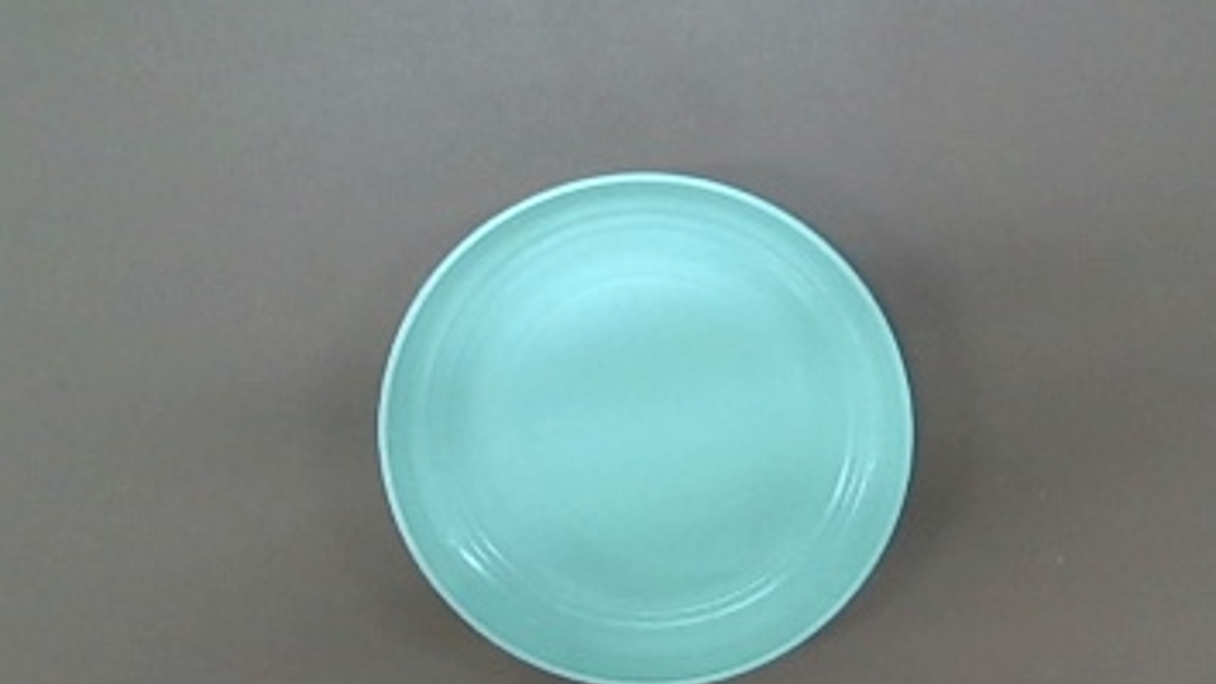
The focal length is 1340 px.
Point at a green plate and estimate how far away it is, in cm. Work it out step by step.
Location: (644, 403)
Endpoints: (462, 245), (831, 615)
Size in the image = sqrt((831 - 462)^2 + (615 - 245)^2) = 523 px
True size ≈ 19.6 cm
Depth = focal length * true size / size in the image = 1340 * 19.6 / 523 = 50.2 cm
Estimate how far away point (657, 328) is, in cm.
50.6
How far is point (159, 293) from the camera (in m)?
0.499
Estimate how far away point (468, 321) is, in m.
0.499
